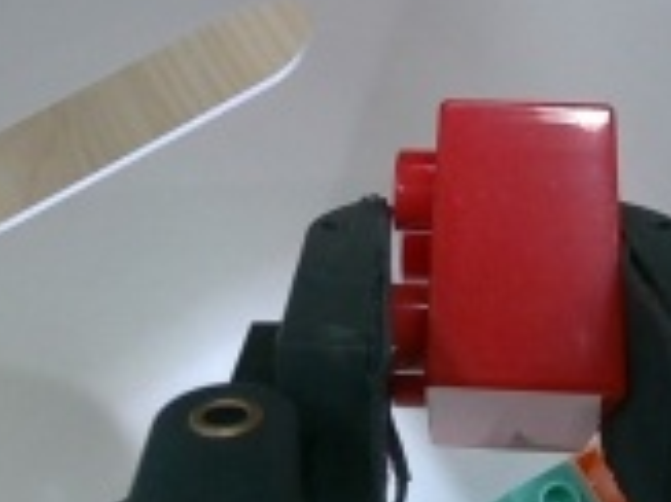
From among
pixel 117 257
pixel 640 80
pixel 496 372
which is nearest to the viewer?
pixel 496 372

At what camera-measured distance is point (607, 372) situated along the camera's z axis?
8.8cm

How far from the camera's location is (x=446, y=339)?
0.092 m

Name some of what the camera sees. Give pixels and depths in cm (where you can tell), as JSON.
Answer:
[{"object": "red building brick", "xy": [520, 277], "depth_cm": 9.3}, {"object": "orange brick", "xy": [611, 487]}]

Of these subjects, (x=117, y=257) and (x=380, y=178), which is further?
(x=380, y=178)

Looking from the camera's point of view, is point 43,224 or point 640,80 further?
point 43,224

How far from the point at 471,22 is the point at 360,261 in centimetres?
11.3

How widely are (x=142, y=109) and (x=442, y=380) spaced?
0.232 meters

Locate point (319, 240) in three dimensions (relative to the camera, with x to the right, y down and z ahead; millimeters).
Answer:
(-1, -1, 94)

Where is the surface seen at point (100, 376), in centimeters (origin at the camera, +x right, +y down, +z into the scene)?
(-6.1, 3.3, 24.3)

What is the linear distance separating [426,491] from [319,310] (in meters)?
0.167

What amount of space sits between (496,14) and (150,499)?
14.3 centimetres

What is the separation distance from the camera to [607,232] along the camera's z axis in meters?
0.093

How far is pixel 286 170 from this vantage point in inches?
8.58

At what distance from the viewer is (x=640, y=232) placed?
9.3 centimetres

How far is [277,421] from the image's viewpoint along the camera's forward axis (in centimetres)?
7.1

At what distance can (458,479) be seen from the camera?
0.234 meters

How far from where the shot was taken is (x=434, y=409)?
3.72 inches
